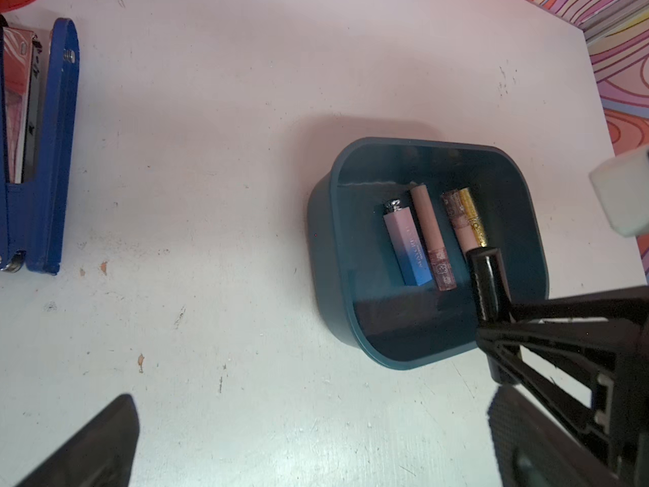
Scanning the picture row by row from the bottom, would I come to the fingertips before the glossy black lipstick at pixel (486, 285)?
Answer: Yes.
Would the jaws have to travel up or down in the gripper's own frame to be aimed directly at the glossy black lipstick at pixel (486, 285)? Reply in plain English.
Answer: For pointing at the glossy black lipstick at pixel (486, 285), the required vertical shift in the gripper's own frame is down.
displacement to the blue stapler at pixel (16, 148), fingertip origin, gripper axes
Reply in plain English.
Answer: The blue stapler at pixel (16, 148) is 164 millimetres left, 35 millimetres up and 130 millimetres forward.
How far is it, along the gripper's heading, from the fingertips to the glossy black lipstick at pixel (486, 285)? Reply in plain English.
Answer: 112 millimetres in the pointing direction.
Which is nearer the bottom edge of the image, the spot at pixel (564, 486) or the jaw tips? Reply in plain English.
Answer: The spot at pixel (564, 486) is closer to the bottom edge than the jaw tips.
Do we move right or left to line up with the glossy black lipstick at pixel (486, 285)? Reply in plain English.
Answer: Right, no doubt.
